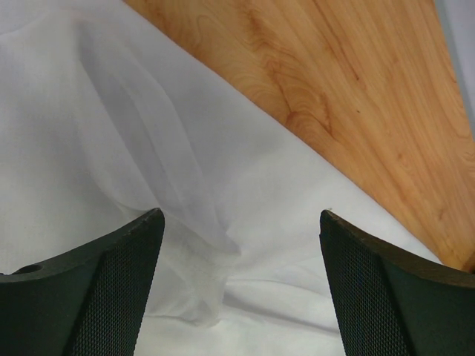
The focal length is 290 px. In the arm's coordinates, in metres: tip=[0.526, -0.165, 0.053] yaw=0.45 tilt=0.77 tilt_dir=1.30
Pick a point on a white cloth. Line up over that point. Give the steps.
White cloth: pixel (119, 127)
Going straight down, the gripper lands at: (210, 198)
Error right in the image ≈ -0.047 m
Error up in the image ≈ 0.046 m
Image right, in the arm's axes = (cos(yaw), sin(yaw)) = (cos(0.45), sin(0.45)) = (0.900, 0.435)
Image up, in the arm's axes = (-sin(yaw), cos(yaw)) = (-0.435, 0.900)
Move = error right * image right + error up * image up = -0.047 * (0.900, 0.435) + 0.046 * (-0.435, 0.900) = (-0.062, 0.021) m
Goal = tip + move = (0.526, -0.165) + (-0.062, 0.021) = (0.464, -0.144) m
Length of the move = sqrt((-0.062)^2 + 0.021^2) = 0.065 m
Lined up before the move (within 0.02 m)? 0.065 >= 0.02, so no
